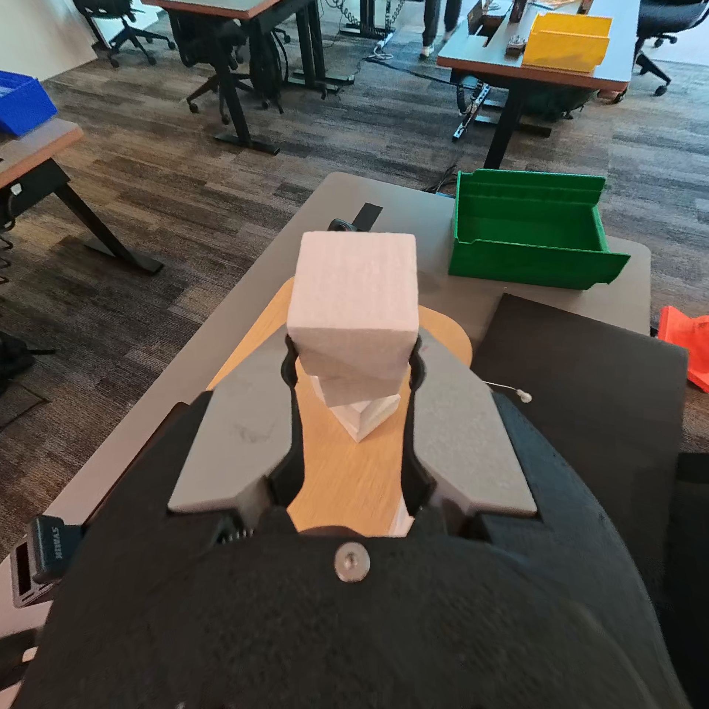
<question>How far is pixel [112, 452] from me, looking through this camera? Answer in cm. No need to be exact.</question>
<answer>roughly 46 centimetres</answer>
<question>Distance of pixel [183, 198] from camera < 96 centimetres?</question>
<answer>no</answer>
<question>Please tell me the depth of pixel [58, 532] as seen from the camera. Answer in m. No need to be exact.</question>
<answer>roughly 0.36 metres</answer>
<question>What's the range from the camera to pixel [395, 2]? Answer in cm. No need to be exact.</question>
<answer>roughly 346 centimetres</answer>
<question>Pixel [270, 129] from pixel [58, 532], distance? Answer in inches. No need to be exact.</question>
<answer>roughly 116 inches</answer>
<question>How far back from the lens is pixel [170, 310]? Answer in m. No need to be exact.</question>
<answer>roughly 1.59 metres</answer>
